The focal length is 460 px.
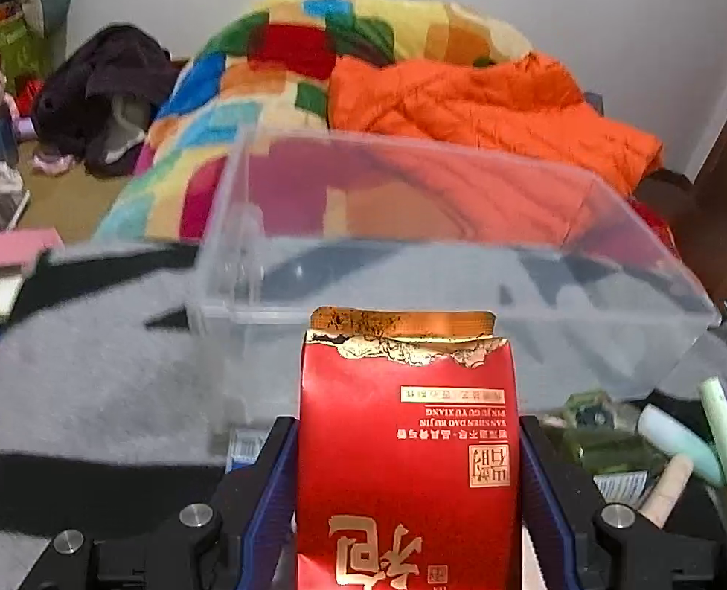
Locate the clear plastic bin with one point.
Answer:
(452, 247)

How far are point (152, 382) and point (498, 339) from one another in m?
0.16

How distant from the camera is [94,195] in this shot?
0.74 m

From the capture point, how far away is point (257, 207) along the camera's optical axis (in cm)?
29.5

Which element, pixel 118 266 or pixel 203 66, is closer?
pixel 118 266

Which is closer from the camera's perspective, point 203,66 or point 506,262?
point 506,262

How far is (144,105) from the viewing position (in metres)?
0.77

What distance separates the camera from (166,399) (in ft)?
0.64

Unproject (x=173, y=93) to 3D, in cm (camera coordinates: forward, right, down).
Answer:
(71.6, -34.9, -36.1)

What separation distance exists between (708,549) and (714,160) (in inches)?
102.51

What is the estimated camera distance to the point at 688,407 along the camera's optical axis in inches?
9.38

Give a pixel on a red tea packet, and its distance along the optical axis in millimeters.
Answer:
(408, 545), 90 millimeters

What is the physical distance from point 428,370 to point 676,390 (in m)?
0.24

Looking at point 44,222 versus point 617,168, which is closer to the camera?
point 617,168

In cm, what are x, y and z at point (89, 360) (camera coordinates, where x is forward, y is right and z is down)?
(20.2, -14.1, 3.2)

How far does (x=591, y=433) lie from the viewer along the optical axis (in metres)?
0.16

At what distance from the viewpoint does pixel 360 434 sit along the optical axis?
102mm

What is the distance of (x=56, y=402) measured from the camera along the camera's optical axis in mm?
180

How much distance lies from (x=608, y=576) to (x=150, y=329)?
0.22 meters
